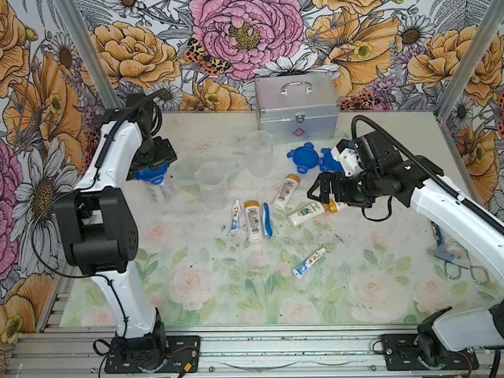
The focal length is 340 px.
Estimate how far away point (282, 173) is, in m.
1.076
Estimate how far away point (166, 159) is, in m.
0.826
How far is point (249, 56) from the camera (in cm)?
109.1
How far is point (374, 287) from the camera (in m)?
0.850
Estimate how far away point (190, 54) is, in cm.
109.1
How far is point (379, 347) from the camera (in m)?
0.769
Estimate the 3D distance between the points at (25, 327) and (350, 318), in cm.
76.2
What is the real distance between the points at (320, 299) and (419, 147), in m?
0.475
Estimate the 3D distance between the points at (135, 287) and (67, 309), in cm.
35.6
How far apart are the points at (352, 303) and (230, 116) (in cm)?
73.8
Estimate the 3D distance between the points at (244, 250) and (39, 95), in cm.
65.1
